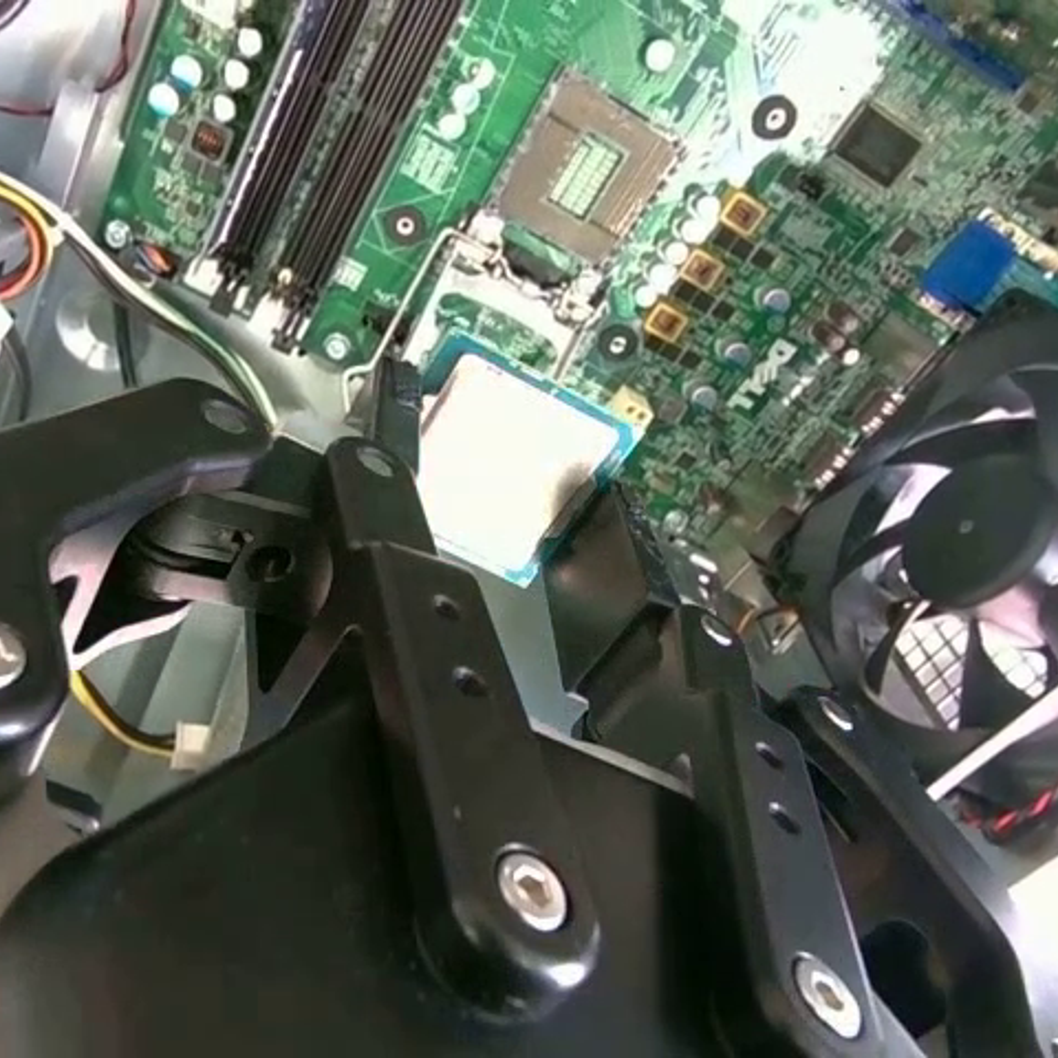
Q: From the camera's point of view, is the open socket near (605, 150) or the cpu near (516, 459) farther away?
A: the open socket
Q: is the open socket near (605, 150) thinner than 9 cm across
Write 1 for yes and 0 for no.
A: 1
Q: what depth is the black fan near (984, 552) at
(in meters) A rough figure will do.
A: 0.19 m
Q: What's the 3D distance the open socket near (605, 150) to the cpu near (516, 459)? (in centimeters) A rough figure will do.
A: 14 cm
